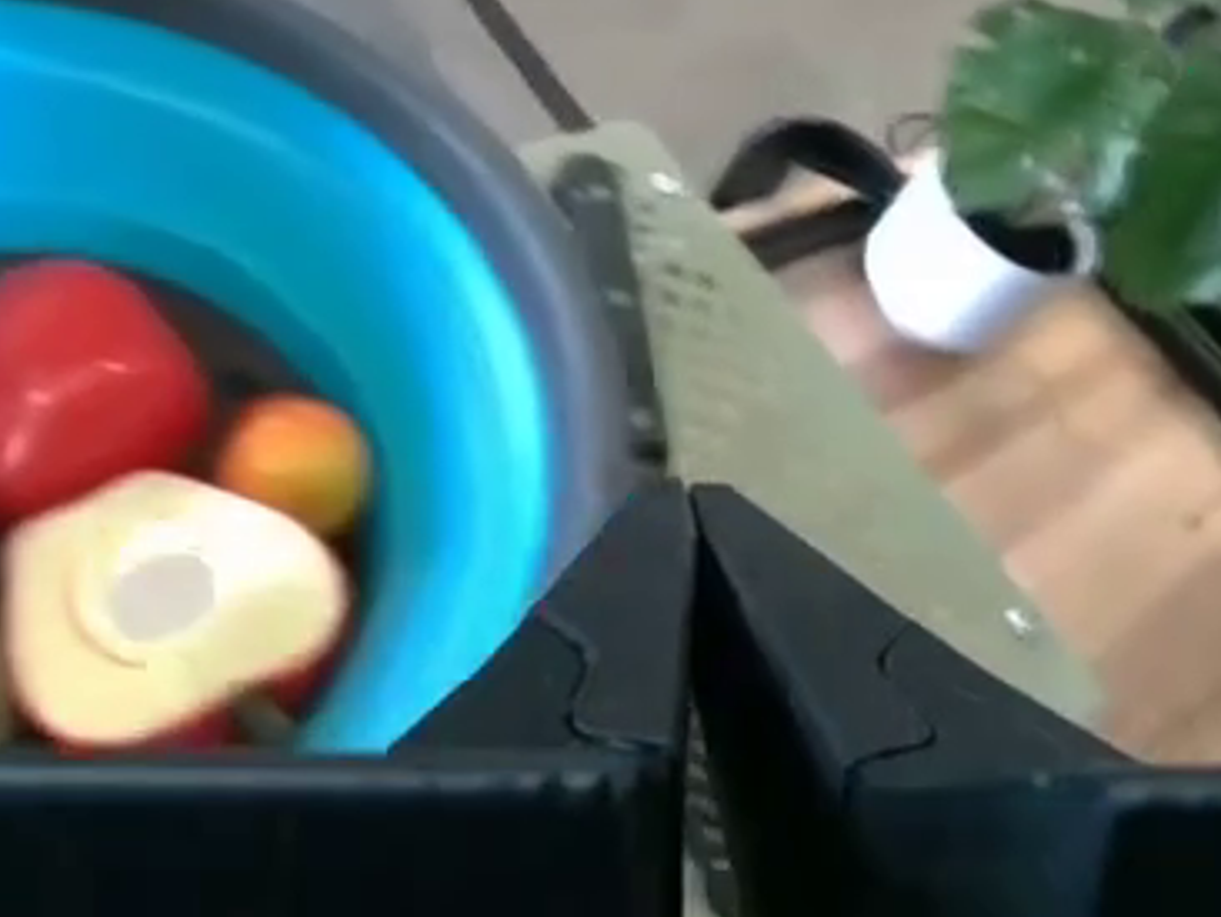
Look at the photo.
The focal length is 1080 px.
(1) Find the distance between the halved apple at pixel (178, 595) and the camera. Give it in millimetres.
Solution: 186 mm
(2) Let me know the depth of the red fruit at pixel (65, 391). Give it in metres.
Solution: 0.216 m
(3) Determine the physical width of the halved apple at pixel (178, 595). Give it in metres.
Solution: 0.054 m
